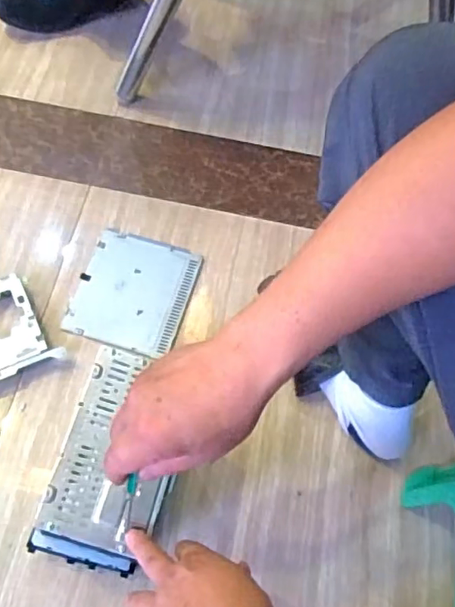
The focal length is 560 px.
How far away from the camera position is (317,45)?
1.11 meters

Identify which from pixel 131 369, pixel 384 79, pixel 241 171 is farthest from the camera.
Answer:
pixel 241 171

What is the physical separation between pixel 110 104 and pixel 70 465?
689 mm

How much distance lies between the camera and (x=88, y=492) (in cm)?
48.5

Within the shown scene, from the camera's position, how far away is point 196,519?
66.4 cm

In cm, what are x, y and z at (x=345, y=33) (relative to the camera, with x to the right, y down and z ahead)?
(23.2, -53.6, 116.8)

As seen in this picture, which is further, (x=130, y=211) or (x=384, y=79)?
(x=130, y=211)

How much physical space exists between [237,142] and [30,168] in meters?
0.35

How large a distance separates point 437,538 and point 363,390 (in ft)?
0.73

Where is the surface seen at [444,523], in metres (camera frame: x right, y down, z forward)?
(0.268, 0.276, 0.698)

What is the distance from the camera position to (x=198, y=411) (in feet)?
1.12

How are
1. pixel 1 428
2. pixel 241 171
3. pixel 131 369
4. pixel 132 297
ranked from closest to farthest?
pixel 131 369
pixel 1 428
pixel 132 297
pixel 241 171

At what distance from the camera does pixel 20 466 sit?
0.68 meters

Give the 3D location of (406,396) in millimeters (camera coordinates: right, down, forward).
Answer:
(196, 105, 624)

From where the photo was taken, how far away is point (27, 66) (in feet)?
3.30

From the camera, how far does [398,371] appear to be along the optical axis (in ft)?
1.93

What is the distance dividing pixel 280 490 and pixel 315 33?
0.88m

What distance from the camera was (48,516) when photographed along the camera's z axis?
0.47 meters

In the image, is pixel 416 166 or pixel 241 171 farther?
pixel 241 171

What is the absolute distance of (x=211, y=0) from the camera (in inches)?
43.66

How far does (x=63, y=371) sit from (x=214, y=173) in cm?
41.0

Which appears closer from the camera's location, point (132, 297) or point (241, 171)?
point (132, 297)

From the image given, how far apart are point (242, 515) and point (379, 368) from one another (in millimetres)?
252
